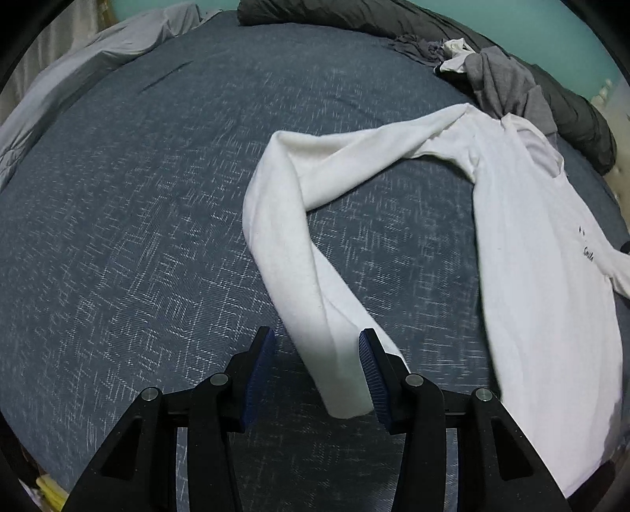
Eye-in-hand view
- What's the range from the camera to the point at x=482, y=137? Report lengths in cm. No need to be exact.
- The distance from the camera to the point at x=482, y=137 is 26 centimeters.
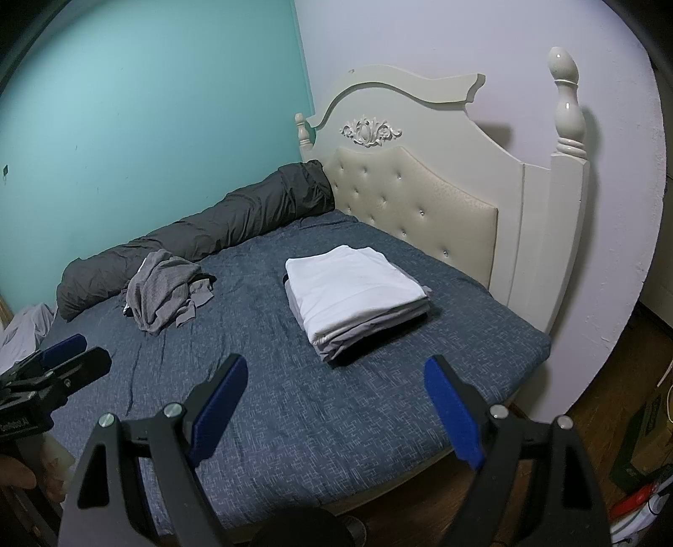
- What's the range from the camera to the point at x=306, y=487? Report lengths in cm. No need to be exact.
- The distance from the camera to the point at x=306, y=487 is 31 centimeters.
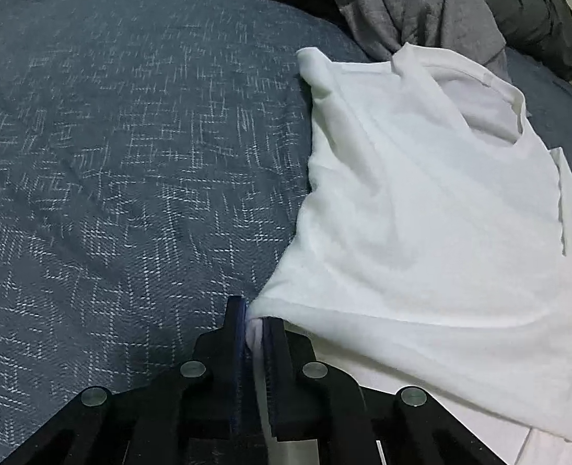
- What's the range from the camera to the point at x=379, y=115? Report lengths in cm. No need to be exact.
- The distance from the camera to the point at x=379, y=115 is 22 centimeters.
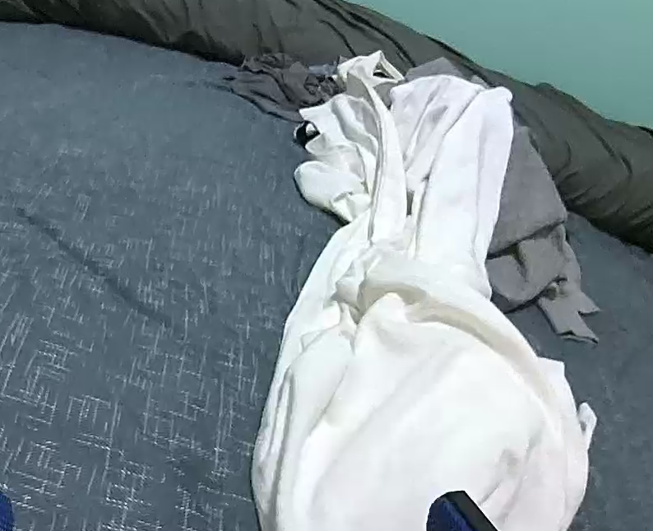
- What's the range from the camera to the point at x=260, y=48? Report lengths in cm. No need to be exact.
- The distance from the camera to the point at x=260, y=48 is 78 centimeters.
